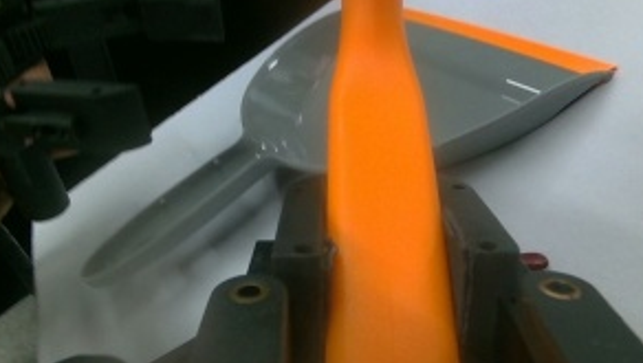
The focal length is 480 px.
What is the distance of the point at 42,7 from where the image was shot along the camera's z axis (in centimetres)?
21.2

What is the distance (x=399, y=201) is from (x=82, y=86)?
12.5 centimetres

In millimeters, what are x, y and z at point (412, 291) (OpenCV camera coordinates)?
(15, 18, 76)

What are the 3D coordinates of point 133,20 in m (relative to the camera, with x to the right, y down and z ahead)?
(-0.089, -0.076, 0.229)

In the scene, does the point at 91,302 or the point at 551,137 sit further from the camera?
the point at 91,302

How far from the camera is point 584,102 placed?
21.4 cm

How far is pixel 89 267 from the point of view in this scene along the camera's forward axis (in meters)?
0.227

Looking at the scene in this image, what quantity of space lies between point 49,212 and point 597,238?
266 mm

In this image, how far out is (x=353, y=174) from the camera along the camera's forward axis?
0.247ft

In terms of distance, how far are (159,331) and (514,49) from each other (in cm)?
23.5

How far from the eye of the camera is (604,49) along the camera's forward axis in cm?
23.0

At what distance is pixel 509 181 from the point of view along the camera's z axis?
0.665 ft

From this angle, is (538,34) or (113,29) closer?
(113,29)

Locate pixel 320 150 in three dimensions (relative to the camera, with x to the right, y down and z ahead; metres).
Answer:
(0.000, -0.017, 0.269)

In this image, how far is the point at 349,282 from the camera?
0.077 meters

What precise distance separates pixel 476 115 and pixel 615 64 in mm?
66

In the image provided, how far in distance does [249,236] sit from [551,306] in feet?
0.660

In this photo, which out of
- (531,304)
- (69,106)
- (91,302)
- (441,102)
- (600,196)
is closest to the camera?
(531,304)

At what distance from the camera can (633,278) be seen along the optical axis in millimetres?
154

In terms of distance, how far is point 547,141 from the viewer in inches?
8.19

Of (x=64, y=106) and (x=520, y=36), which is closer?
(x=64, y=106)

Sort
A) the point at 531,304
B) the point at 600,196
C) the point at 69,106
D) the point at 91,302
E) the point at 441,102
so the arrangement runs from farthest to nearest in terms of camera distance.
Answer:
1. the point at 91,302
2. the point at 441,102
3. the point at 600,196
4. the point at 69,106
5. the point at 531,304
